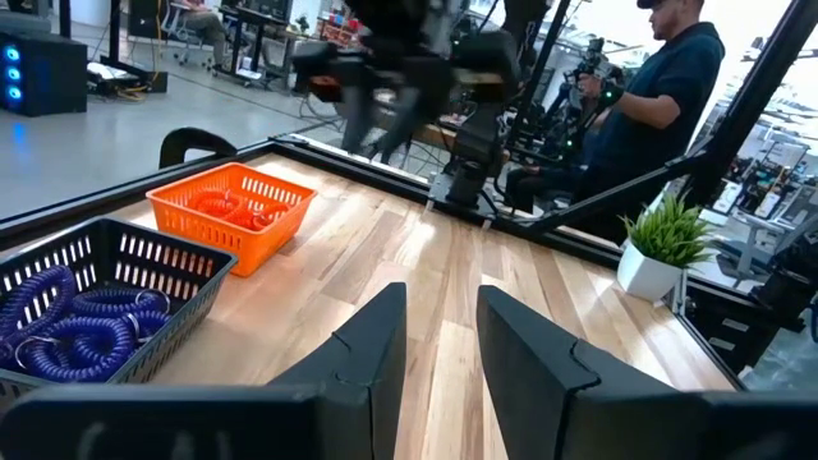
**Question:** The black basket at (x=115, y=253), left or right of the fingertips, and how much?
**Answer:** Left by 25.0 cm

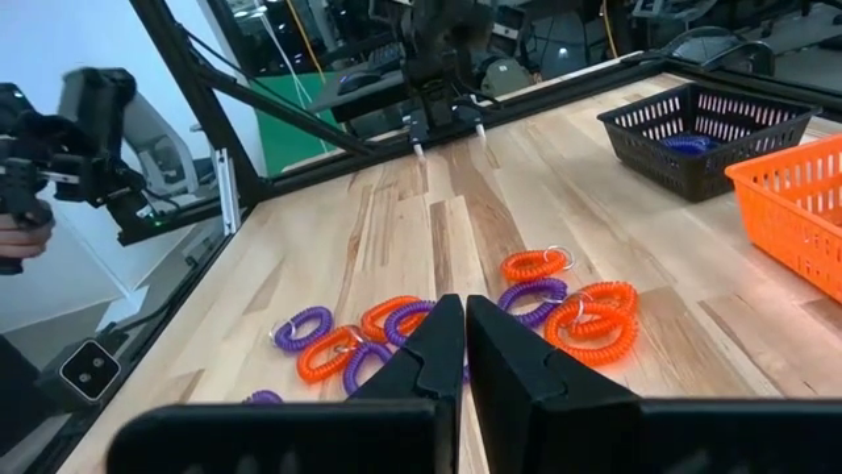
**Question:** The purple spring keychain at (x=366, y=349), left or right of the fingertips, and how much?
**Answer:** Left by 5.7 cm

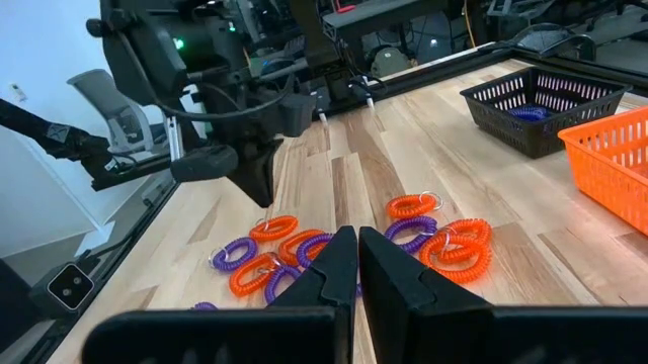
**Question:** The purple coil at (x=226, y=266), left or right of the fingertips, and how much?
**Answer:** Left by 12.4 cm

